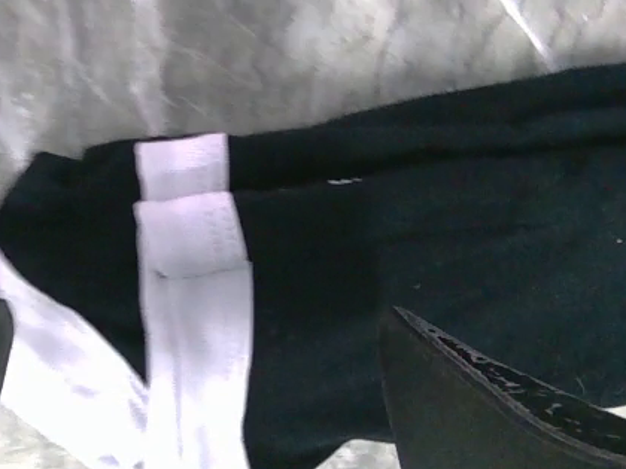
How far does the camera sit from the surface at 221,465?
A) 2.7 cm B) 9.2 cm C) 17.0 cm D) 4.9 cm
C) 17.0 cm
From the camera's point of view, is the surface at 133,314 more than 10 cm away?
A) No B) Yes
B) Yes
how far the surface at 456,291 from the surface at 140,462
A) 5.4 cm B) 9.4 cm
B) 9.4 cm
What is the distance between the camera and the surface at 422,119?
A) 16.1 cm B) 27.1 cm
A) 16.1 cm
